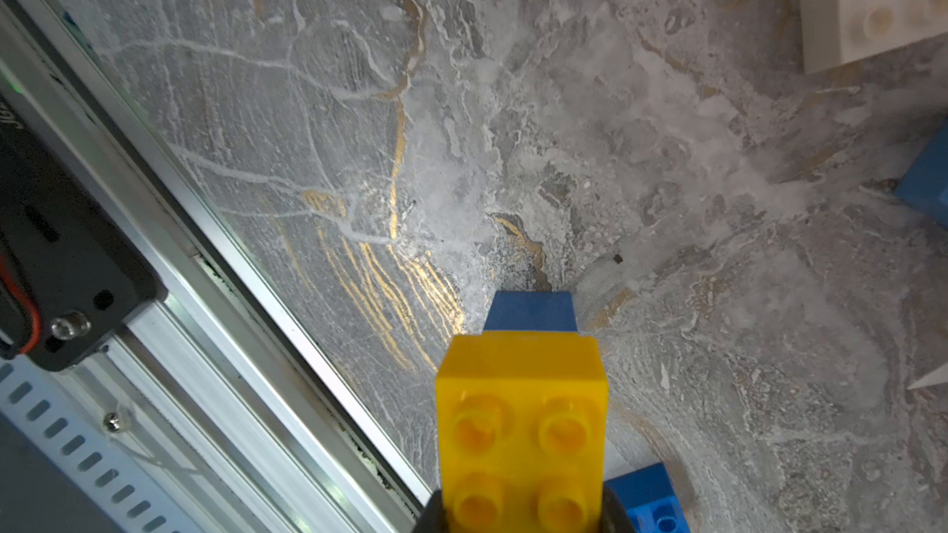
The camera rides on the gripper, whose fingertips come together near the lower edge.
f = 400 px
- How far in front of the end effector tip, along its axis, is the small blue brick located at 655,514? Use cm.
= 5.3
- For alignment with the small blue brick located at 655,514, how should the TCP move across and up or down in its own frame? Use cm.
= right by 5.5 / down by 7.4
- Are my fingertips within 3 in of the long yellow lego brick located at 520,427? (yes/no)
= Yes.
